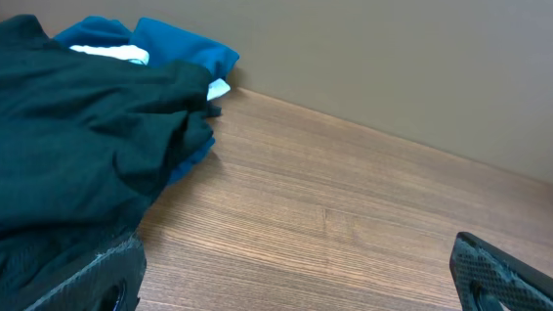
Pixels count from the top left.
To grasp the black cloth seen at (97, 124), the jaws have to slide left.
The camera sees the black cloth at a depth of 298 millimeters.
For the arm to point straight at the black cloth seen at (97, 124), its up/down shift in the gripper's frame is 49 millimeters down.
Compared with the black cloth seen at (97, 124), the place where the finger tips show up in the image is lower.
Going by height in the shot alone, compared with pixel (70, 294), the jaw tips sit higher.
